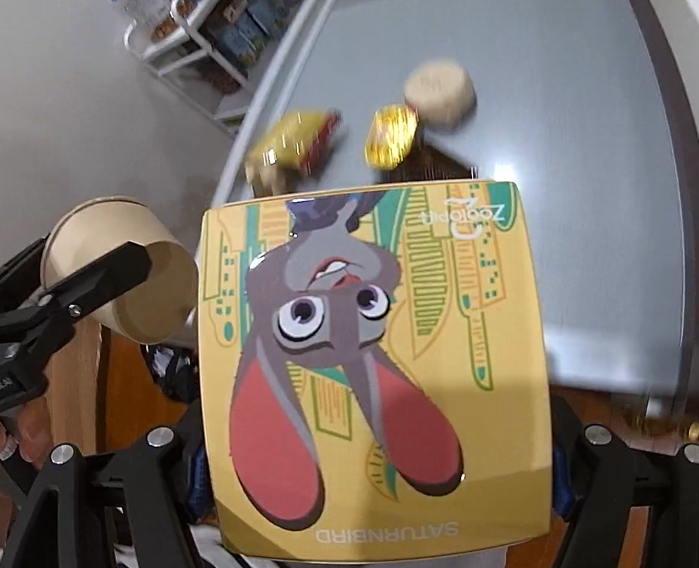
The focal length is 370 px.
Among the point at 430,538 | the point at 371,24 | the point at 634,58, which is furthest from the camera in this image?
the point at 371,24

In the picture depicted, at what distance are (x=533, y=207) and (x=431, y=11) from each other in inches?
9.76

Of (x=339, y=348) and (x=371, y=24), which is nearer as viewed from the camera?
(x=339, y=348)

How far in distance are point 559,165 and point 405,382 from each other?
0.214m

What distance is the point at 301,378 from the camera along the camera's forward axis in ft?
0.238

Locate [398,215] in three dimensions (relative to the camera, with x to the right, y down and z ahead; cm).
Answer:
(1.0, -1.4, 7.7)

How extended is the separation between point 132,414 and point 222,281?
166.8 centimetres

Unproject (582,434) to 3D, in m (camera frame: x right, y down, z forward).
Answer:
(0.052, 0.035, 0.067)

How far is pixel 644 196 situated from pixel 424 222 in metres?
0.204

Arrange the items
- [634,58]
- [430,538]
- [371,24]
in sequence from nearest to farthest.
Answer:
[430,538] < [634,58] < [371,24]

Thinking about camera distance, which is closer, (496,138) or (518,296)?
(518,296)

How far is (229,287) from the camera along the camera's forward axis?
3.09 inches

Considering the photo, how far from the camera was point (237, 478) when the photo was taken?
7.0 cm

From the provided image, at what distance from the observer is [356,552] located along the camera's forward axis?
0.206ft

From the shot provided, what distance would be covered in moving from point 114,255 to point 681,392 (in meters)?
0.288

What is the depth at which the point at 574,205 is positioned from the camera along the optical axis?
20.1 centimetres

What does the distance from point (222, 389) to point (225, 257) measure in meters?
0.029

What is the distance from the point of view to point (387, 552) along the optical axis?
0.204ft

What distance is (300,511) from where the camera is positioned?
2.61 inches

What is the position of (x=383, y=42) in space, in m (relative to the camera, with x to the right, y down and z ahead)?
(0.029, -0.241, 0.315)

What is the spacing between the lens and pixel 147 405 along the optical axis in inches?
51.78

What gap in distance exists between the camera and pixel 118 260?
0.421 ft

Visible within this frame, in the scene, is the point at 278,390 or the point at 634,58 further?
the point at 634,58
